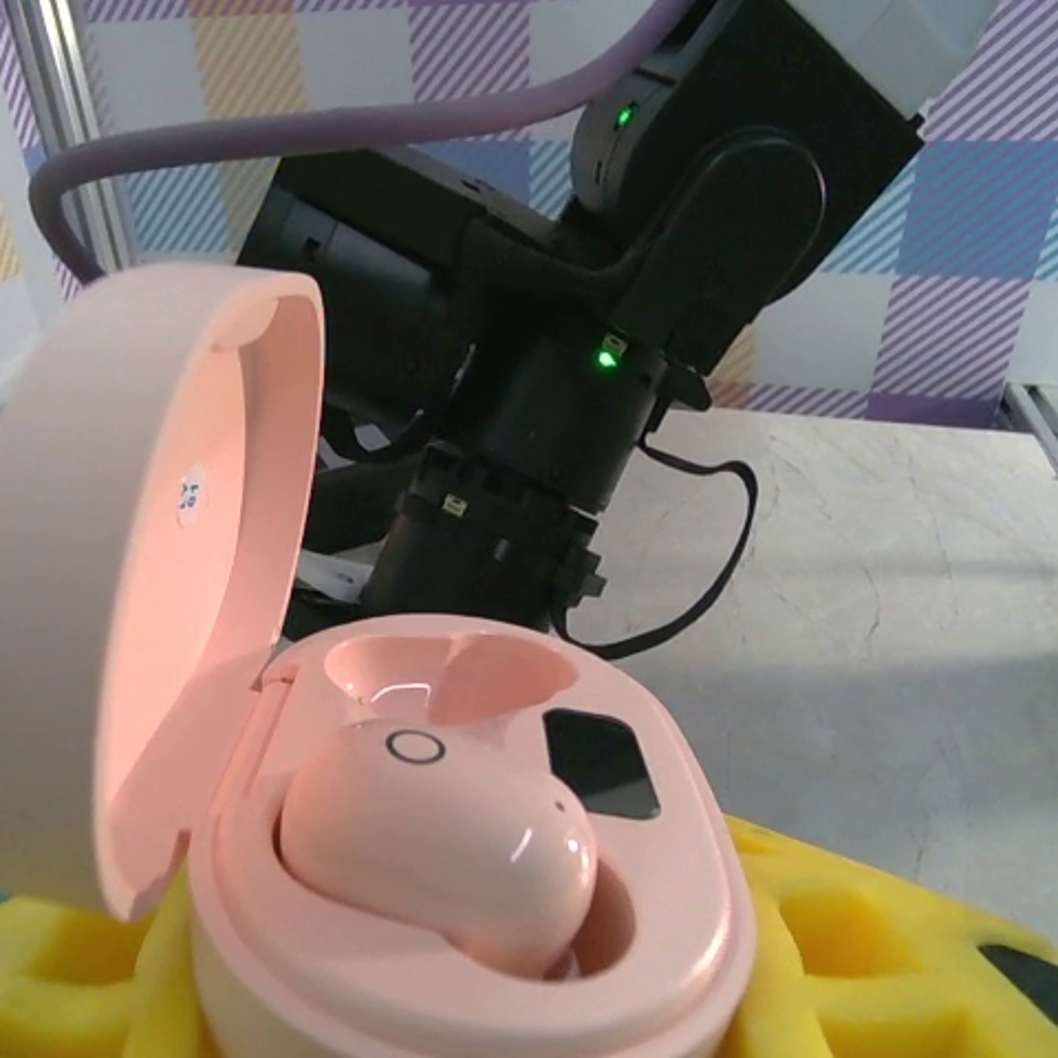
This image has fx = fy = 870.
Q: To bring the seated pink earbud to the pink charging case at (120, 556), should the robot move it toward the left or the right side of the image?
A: Left.
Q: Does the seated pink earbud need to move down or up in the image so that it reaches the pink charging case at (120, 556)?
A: Up.
